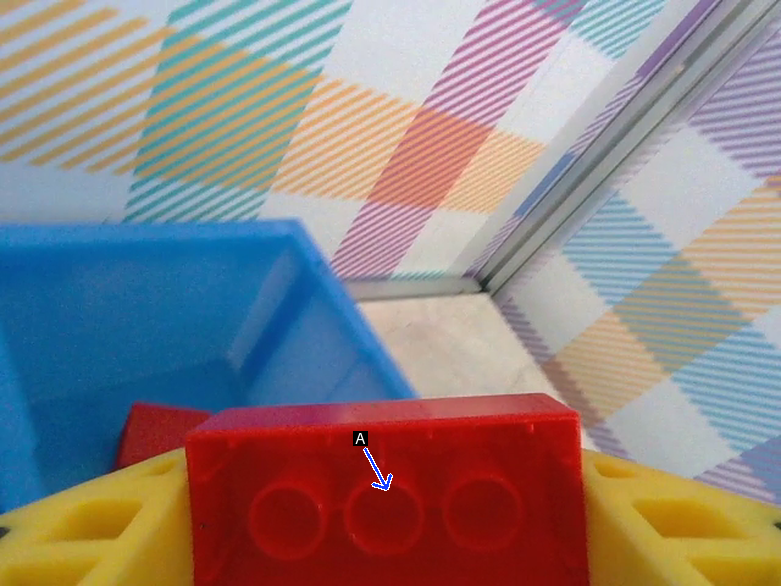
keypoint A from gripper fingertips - 2 centimetres
